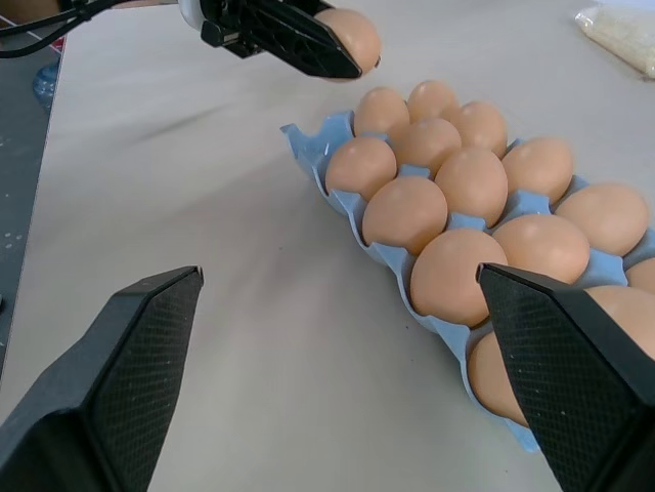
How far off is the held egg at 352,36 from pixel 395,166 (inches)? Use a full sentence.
In the real scene, pixel 395,166 and the held egg at 352,36 are separated by 2.9 inches, point to point.
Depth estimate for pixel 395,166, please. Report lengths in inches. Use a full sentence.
The distance from the camera to pixel 395,166 comes out to 9.2 inches.
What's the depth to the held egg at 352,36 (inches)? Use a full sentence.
The estimated depth of the held egg at 352,36 from the camera is 8.3 inches.
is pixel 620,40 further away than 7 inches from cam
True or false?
true
